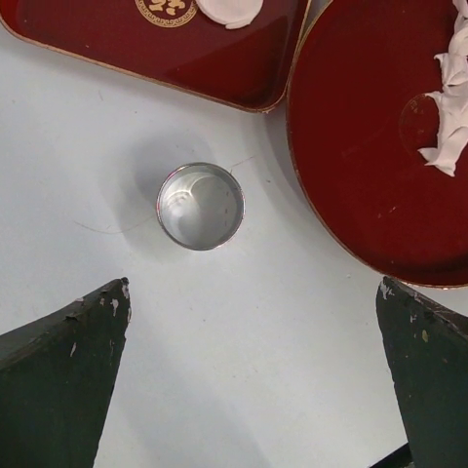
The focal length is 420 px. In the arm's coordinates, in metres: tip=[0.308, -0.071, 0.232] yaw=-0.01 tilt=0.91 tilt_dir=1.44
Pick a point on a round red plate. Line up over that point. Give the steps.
Round red plate: at (444, 231)
Going straight down, the gripper lands at: (216, 263)
Gap right in the image ≈ 0.220 m
Gap up in the image ≈ 0.028 m
Image right, in the arm's axes = (cos(yaw), sin(yaw)) = (cos(-0.01), sin(-0.01)) = (1.000, -0.010)
Image up, in the arm's axes = (-sin(yaw), cos(yaw)) = (0.010, 1.000)
Move = gap right × image right + gap up × image up = 0.220 × (1.000, -0.010) + 0.028 × (0.010, 1.000) = (0.220, 0.026) m
New position = tip + move = (0.308, -0.071) + (0.220, 0.026) = (0.528, -0.045) m
Length of the move = √(0.220² + 0.026²) = 0.222 m
Lined up before the move (within 0.02 m)? 0.222 ≥ 0.02, so no
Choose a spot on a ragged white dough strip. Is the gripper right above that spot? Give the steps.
Ragged white dough strip: at (452, 101)
Going straight down, the gripper lands at: (216, 263)
Gap right in the image ≈ 0.225 m
Gap up in the image ≈ 0.152 m
Image right, in the arm's axes = (cos(yaw), sin(yaw)) = (cos(-0.01), sin(-0.01)) = (1.000, -0.010)
Image up, in the arm's axes = (-sin(yaw), cos(yaw)) = (0.010, 1.000)
Move = gap right × image right + gap up × image up = 0.225 × (1.000, -0.010) + 0.152 × (0.010, 1.000) = (0.227, 0.150) m
New position = tip + move = (0.308, -0.071) + (0.227, 0.150) = (0.535, 0.079) m
Length of the move = √(0.227² + 0.150²) = 0.272 m
Lined up (within 0.02 m)? 0.272 ≥ 0.02, so no
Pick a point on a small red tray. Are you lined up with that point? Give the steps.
Small red tray: at (160, 43)
Going straight down, the gripper lands at: (216, 263)
Gap right in the image ≈ -0.048 m
Gap up in the image ≈ 0.192 m
Image right, in the arm's axes = (cos(yaw), sin(yaw)) = (cos(-0.01), sin(-0.01)) = (1.000, -0.010)
Image up, in the arm's axes = (-sin(yaw), cos(yaw)) = (0.010, 1.000)
Move = gap right × image right + gap up × image up = -0.048 × (1.000, -0.010) + 0.192 × (0.010, 1.000) = (-0.046, 0.192) m
New position = tip + move = (0.308, -0.071) + (-0.046, 0.192) = (0.262, 0.121) m
Length of the move = √((-0.046)² + 0.192²) = 0.197 m
Lined up (within 0.02 m)? 0.197 ≥ 0.02, so no
